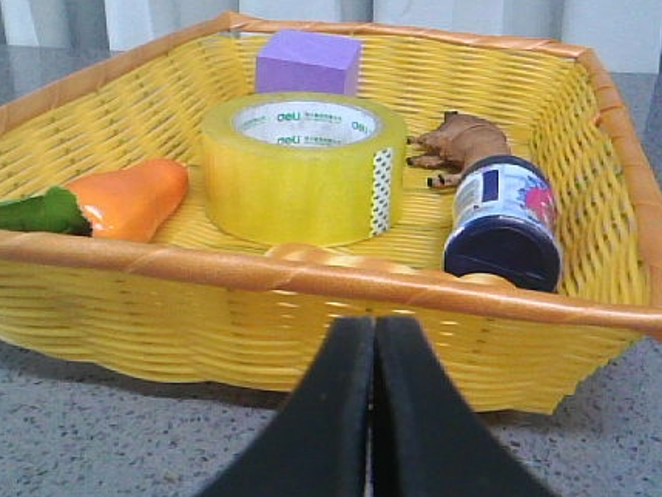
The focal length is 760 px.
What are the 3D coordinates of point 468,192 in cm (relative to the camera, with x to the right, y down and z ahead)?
(6.2, -2.5, 34.1)

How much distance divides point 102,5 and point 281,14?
182 millimetres

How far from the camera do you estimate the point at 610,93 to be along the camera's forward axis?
1.384ft

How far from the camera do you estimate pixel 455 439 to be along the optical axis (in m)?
0.078

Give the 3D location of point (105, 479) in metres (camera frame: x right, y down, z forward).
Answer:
(-0.072, 0.074, 0.258)

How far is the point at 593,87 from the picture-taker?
1.488 ft

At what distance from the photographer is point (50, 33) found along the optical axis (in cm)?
77.5

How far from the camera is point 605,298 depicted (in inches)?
10.49

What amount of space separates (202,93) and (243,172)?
0.541 ft

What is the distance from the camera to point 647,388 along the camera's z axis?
0.297 meters

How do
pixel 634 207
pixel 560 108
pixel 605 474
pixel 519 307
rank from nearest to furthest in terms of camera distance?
1. pixel 519 307
2. pixel 605 474
3. pixel 634 207
4. pixel 560 108

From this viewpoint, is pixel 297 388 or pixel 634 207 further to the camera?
pixel 634 207

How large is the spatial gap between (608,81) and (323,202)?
20.6 cm

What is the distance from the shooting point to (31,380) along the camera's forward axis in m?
0.300

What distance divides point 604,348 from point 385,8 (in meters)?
0.547

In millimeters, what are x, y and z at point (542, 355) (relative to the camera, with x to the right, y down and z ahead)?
(66, 33, 237)

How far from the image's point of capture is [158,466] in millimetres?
263

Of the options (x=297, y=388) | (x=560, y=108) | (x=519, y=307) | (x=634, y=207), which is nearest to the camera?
(x=297, y=388)

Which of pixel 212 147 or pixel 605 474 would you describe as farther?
pixel 212 147

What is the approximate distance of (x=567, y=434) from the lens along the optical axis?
27.6 cm

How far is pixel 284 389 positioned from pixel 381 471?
0.626 ft

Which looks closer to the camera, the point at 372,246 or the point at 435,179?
the point at 372,246

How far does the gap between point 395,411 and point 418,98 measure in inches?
19.32
